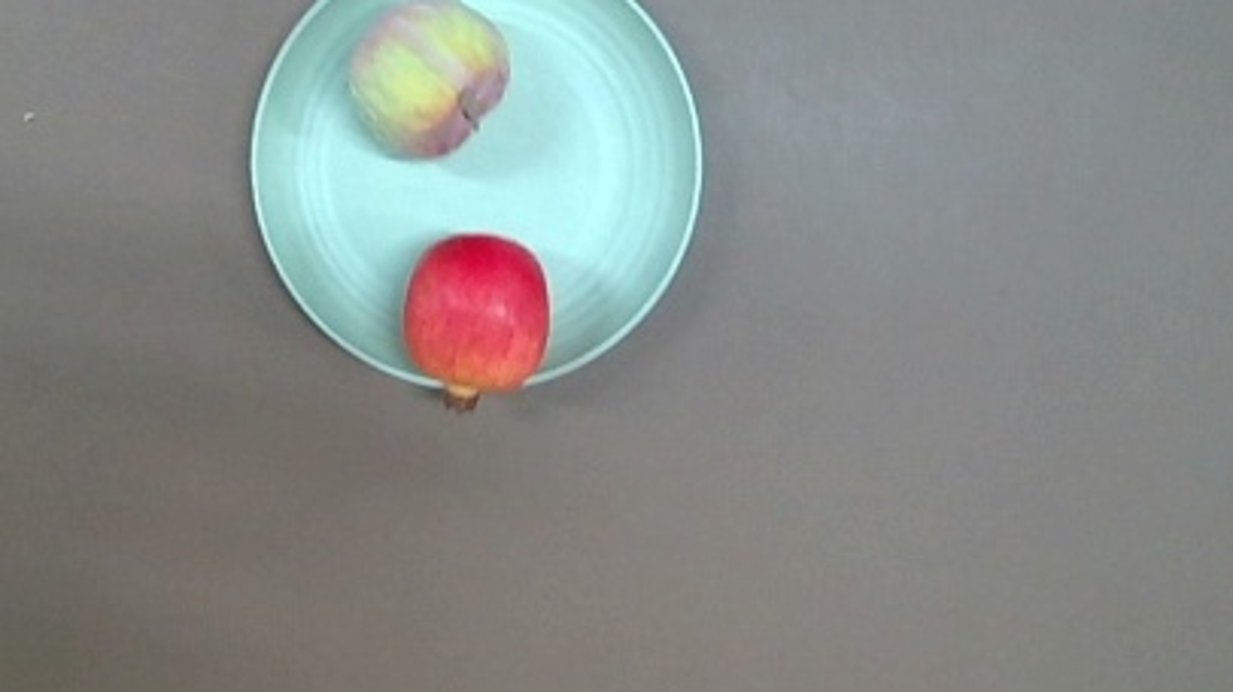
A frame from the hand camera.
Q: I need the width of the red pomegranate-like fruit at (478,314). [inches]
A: 2.7 inches
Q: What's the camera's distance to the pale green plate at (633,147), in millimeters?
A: 600 millimeters
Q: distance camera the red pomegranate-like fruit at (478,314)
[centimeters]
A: 54.9 centimeters
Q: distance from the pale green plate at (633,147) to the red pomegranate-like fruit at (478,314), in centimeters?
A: 12.6 centimeters
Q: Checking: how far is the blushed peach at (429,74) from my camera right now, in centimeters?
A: 53.8 centimeters
